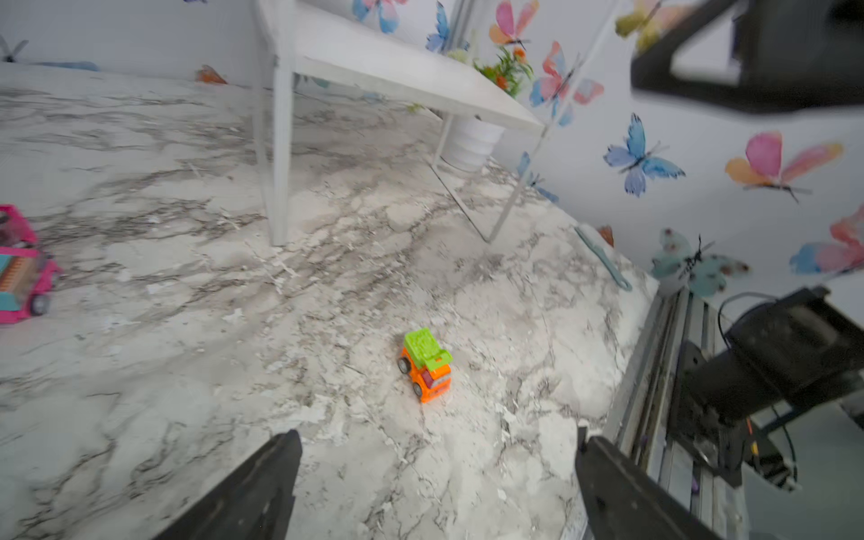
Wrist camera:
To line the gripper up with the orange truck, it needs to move 0.9cm to the left.
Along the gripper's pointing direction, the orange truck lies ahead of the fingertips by 11.6cm.
